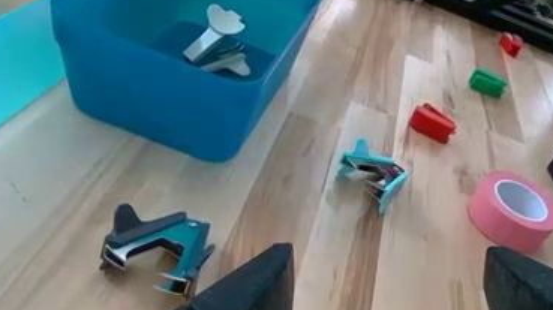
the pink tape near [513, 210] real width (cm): 6
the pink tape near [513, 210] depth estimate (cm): 36
